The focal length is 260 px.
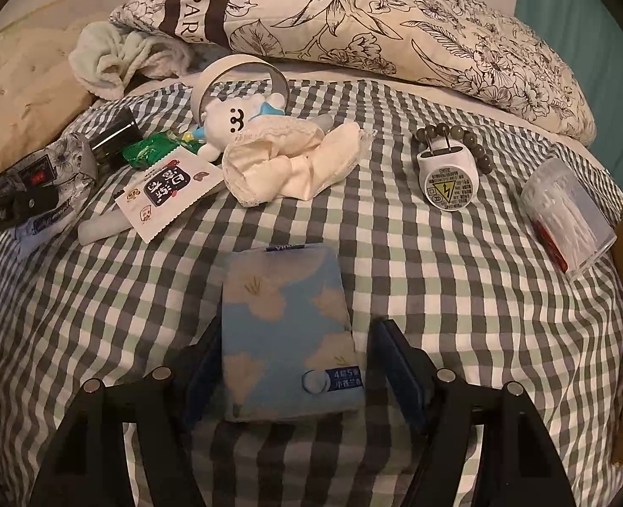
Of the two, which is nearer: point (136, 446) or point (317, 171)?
point (136, 446)

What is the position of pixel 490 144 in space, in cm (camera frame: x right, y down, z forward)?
(20.8, -12.6, 23.0)

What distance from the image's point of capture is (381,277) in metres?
0.127

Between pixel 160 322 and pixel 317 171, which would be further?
pixel 317 171

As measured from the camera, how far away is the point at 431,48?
26.8 cm

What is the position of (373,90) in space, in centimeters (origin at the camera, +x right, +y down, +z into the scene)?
(7.9, -20.3, 27.3)

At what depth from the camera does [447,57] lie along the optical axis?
0.272 meters

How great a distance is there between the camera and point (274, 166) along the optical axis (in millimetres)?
133

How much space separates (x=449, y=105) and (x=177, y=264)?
39.7 cm

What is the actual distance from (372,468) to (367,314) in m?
0.070

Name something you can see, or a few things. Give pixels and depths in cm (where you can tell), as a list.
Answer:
- white sachet (170, 191): 13.6 cm
- floral pillow (389, 26)
- white charger plug (446, 174): 14.1 cm
- white plush toy (229, 119): 16.0 cm
- green packet (149, 151): 16.2 cm
- cotton swab box (566, 216)

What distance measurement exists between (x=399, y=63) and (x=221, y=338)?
1.367 ft

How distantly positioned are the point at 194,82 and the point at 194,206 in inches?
14.42

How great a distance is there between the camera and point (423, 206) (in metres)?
0.159

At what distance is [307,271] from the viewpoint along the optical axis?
0.348 ft

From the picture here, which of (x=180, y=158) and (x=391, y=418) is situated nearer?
(x=391, y=418)

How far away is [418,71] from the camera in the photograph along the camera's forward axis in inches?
12.00

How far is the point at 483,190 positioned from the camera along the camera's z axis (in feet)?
0.590
